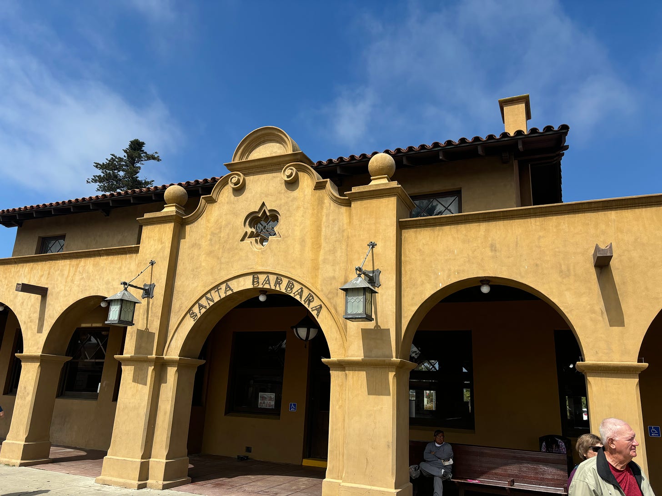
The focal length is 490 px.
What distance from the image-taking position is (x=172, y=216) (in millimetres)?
9930

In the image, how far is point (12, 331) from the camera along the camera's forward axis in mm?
14953

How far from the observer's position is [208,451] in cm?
1254

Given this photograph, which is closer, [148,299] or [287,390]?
[148,299]

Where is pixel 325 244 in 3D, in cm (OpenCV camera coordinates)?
(-10, -6, 855)

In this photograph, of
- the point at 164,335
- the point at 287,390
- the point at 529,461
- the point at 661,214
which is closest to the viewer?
the point at 661,214

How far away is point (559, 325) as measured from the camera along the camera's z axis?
33.1 ft

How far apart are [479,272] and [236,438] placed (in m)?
8.09

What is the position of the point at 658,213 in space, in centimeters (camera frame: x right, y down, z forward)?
(448, -47, 673)

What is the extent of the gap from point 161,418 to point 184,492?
1355mm

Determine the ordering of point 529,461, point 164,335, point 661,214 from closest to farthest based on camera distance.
point 661,214, point 529,461, point 164,335

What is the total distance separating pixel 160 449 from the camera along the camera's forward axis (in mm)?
8820

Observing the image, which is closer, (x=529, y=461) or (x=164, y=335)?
(x=529, y=461)

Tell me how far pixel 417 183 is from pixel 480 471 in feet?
18.6

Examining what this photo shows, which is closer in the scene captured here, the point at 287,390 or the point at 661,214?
the point at 661,214

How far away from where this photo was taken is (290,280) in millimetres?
8688

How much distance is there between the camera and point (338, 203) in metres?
8.66

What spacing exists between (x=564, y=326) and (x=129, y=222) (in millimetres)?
11239

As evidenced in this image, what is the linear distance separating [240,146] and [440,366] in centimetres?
642

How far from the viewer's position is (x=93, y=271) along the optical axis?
418 inches

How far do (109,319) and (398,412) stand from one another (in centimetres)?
545

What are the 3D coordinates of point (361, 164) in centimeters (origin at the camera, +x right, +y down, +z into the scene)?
(66, -178, 1049)

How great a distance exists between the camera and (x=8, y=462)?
10125mm
